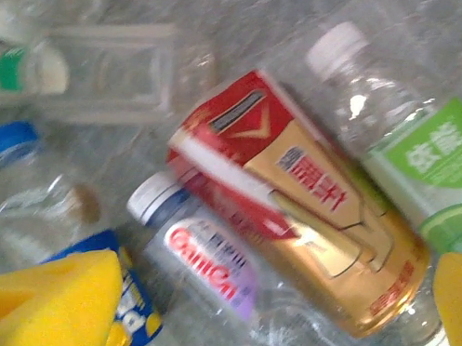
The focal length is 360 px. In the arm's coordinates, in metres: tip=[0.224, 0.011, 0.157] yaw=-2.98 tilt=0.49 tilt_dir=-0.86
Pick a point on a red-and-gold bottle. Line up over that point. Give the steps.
Red-and-gold bottle: at (301, 200)
Going straight down, the gripper lands at: (324, 200)
Error right in the image ≈ -0.010 m
Error up in the image ≈ 0.001 m
Image right, in the arm's axes = (cos(yaw), sin(yaw)) = (cos(-2.98), sin(-2.98)) = (-0.987, -0.161)
Image up, in the arm's axes = (-sin(yaw), cos(yaw)) = (0.161, -0.987)
Move = error right * image right + error up * image up = -0.010 * (-0.987, -0.161) + 0.001 * (0.161, -0.987) = (0.010, 0.001) m
Target = tip + move = (0.224, 0.011) + (0.010, 0.001) = (0.234, 0.012) m
Distance to move = sqrt(0.010^2 + 0.001^2) = 0.010 m
Lined up already (within 0.02 m)? 0.010 < 0.02, so yes
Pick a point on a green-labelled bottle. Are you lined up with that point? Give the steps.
Green-labelled bottle: at (441, 172)
Going straight down, the gripper lands at: (324, 200)
Error right in the image ≈ 0.052 m
Error up in the image ≈ 0.015 m
Image right, in the arm's axes = (cos(yaw), sin(yaw)) = (cos(-2.98), sin(-2.98)) = (-0.987, -0.161)
Image up, in the arm's axes = (-sin(yaw), cos(yaw)) = (0.161, -0.987)
Move = error right * image right + error up * image up = 0.052 * (-0.987, -0.161) + 0.015 * (0.161, -0.987) = (-0.049, -0.023) m
Target = tip + move = (0.224, 0.011) + (-0.049, -0.023) = (0.175, -0.012) m
Distance to move = sqrt((-0.049)^2 + (-0.023)^2) = 0.054 m
Lined up (within 0.02 m)? 0.054 >= 0.02, so no
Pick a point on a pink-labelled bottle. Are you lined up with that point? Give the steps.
Pink-labelled bottle: at (204, 260)
Going straight down, the gripper lands at: (324, 200)
Error right in the image ≈ -0.067 m
Error up in the image ≈ -0.039 m
Image right, in the arm's axes = (cos(yaw), sin(yaw)) = (cos(-2.98), sin(-2.98)) = (-0.987, -0.161)
Image up, in the arm's axes = (-sin(yaw), cos(yaw)) = (0.161, -0.987)
Move = error right * image right + error up * image up = -0.067 * (-0.987, -0.161) + (-0.039) * (0.161, -0.987) = (0.060, 0.049) m
Target = tip + move = (0.224, 0.011) + (0.060, 0.049) = (0.284, 0.060) m
Distance to move = sqrt(0.060^2 + 0.049^2) = 0.077 m
Lined up (within 0.02 m)? 0.077 >= 0.02, so no
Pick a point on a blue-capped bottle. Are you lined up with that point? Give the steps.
Blue-capped bottle: at (22, 191)
Going straight down, the gripper lands at: (324, 200)
Error right in the image ≈ -0.205 m
Error up in the image ≈ -0.010 m, after correcting for the viewing angle (in raw pixels, the point is above the landing spot)
Image right, in the arm's axes = (cos(yaw), sin(yaw)) = (cos(-2.98), sin(-2.98)) = (-0.987, -0.161)
Image up, in the arm's axes = (-sin(yaw), cos(yaw)) = (0.161, -0.987)
Move = error right * image right + error up * image up = -0.205 * (-0.987, -0.161) + (-0.010) * (0.161, -0.987) = (0.201, 0.043) m
Target = tip + move = (0.224, 0.011) + (0.201, 0.043) = (0.425, 0.054) m
Distance to move = sqrt(0.201^2 + 0.043^2) = 0.206 m
Lined up (within 0.02 m)? 0.206 >= 0.02, so no
